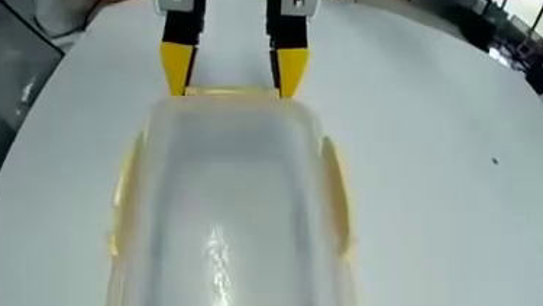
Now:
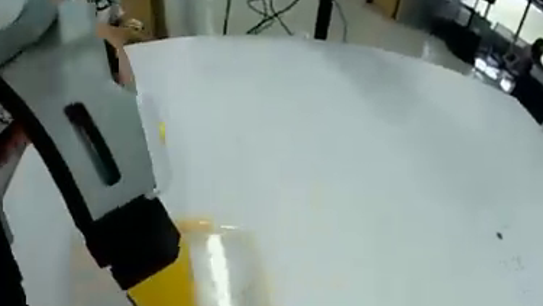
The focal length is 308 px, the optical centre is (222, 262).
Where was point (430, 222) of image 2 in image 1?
[430, 134]
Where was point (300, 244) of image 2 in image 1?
[315, 128]
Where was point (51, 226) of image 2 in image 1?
[86, 113]
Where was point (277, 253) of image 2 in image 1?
[295, 132]
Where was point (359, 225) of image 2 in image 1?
[367, 124]
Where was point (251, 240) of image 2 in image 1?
[272, 121]
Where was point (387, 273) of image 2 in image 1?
[393, 160]
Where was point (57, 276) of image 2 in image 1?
[90, 146]
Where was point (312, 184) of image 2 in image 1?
[324, 91]
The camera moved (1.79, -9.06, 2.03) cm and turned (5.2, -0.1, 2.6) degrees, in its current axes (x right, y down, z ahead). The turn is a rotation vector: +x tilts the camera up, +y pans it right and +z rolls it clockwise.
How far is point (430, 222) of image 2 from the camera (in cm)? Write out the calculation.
In image 1: (430, 134)
Lens distortion: too large to triangulate
Depth ≈ 26.4 cm
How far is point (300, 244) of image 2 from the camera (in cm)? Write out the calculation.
In image 1: (315, 128)
Lens distortion: too large to triangulate
Depth ≈ 25.3 cm
